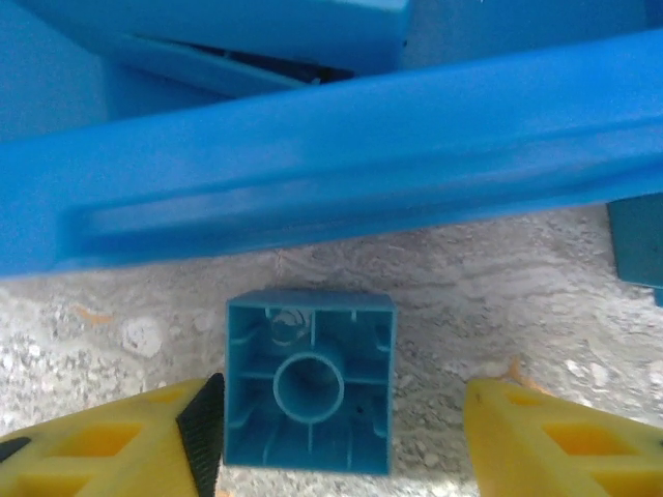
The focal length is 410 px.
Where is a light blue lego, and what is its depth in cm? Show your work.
Position in the image: (323, 429)
Opposite edges: (226, 377), (390, 384)
Apparent size = √((390 − 226)² + (384 − 377)²) = 164 px
True size ≈ 3.2 cm
Distance = focal length × true size / apparent size = 410 × 3.2 / 164 = 8.0 cm
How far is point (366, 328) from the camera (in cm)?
8.6
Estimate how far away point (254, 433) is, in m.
0.082
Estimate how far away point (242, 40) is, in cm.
6.9
